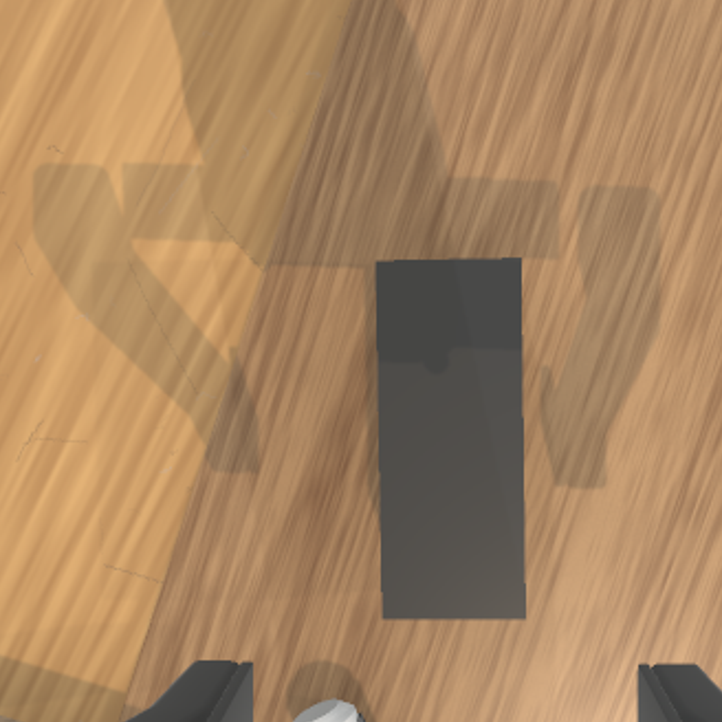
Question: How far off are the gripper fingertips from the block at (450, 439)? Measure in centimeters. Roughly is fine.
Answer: 5 cm.

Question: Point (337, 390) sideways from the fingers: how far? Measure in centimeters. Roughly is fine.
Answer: 3 cm left.

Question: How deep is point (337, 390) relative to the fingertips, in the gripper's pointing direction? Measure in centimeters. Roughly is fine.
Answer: 7 cm.

